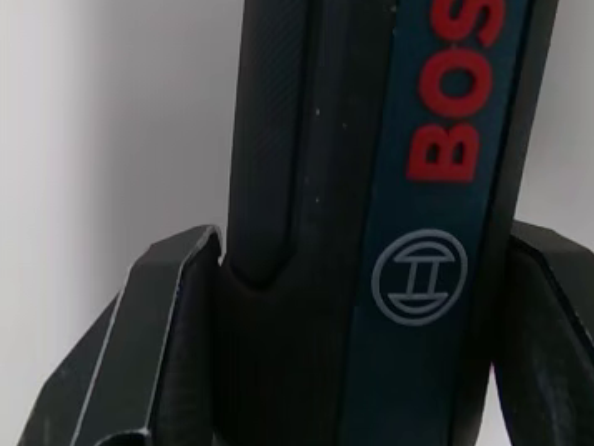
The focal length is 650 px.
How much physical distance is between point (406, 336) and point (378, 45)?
3.2cm

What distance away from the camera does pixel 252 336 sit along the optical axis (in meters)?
0.078

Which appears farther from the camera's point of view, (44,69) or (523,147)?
(44,69)

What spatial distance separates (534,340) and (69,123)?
0.094m

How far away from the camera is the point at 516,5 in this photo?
0.213 ft

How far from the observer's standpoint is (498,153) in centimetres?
7.0

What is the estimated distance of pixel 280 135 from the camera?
0.071m

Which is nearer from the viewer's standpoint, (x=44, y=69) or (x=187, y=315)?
(x=187, y=315)

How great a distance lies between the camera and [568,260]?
76mm

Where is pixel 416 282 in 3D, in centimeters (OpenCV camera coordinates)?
(1.3, 0.6, 7.1)

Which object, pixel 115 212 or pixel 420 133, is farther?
pixel 115 212

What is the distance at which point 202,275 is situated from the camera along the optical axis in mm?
83

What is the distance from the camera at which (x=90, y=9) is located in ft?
0.396

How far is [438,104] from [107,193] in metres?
0.081

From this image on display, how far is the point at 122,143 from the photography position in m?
0.125

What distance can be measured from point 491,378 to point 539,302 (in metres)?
0.045

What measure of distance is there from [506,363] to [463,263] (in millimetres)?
21

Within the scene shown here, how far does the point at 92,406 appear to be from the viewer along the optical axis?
0.061 metres

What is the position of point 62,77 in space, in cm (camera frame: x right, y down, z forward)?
(-4.5, -2.8, 12.6)

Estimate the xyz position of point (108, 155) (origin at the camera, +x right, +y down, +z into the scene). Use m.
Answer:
(-0.036, -0.013, 0.126)
